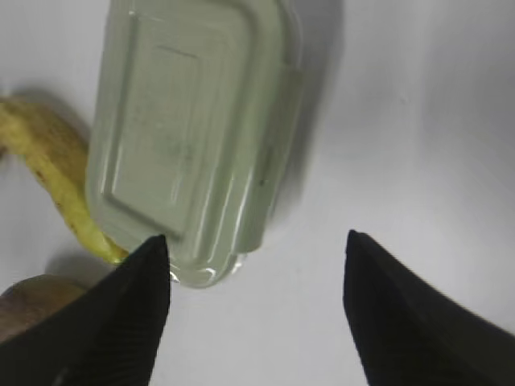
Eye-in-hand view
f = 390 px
1. Quick one: fingertip distance to the lunch box at column 194, row 121? I need it in cm. Just the number.
7.4
